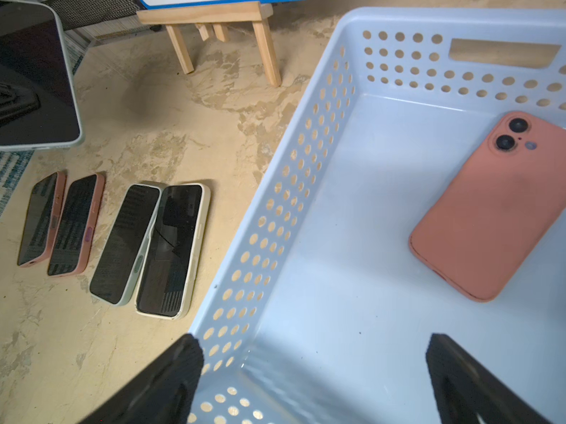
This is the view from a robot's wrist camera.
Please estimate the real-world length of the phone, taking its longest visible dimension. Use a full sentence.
At its longest, the phone measures roughly 6.0 inches.
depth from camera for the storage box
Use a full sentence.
The distance from the camera to the storage box is 9.1 inches.
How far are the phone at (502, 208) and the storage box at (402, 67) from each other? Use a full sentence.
The distance separating the phone and the storage box is roughly 5.8 inches.
